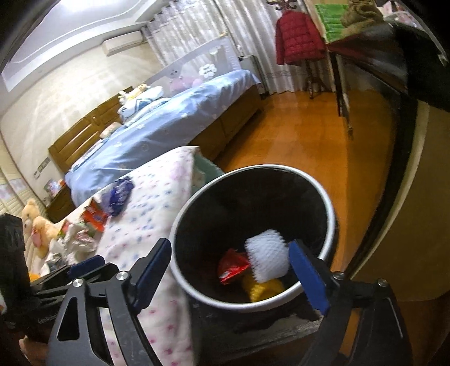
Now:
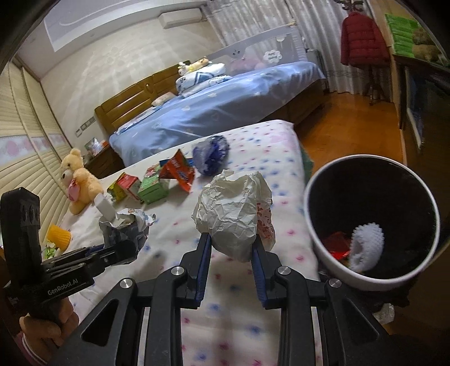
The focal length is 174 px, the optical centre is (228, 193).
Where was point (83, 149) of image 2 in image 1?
[43, 191]
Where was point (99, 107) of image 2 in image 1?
[52, 147]
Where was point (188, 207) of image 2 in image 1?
[101, 246]
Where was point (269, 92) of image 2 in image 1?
[198, 110]
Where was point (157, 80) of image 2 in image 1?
[103, 111]
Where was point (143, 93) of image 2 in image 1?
[91, 126]
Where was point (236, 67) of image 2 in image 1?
[175, 87]
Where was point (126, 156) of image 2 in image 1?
[74, 198]
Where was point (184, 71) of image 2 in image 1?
[125, 100]
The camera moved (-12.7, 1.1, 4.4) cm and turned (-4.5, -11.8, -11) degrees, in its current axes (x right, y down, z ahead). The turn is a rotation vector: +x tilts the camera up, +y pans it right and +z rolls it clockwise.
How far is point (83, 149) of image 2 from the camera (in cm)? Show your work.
In image 1: (43, 191)
Lens distortion: too large to triangulate
Estimated depth ≈ 179.3 cm
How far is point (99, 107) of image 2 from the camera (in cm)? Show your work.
In image 1: (52, 147)
Lens distortion: too large to triangulate
Estimated depth ≈ 174.2 cm
